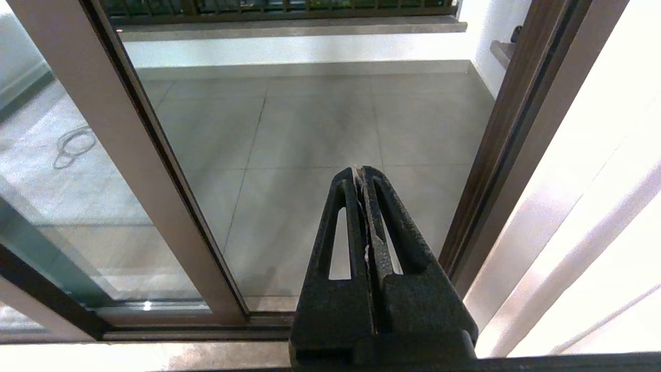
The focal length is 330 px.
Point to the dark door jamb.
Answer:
[505, 129]

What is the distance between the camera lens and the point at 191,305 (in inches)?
40.78
